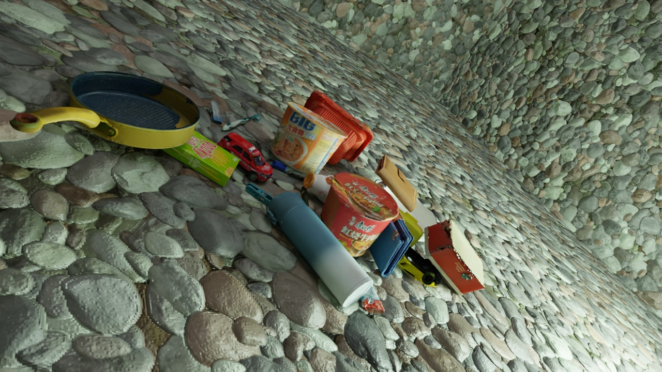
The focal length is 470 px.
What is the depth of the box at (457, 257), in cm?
102.5
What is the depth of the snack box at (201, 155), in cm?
83.3
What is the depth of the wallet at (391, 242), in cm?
93.3
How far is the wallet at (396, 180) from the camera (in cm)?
116.2
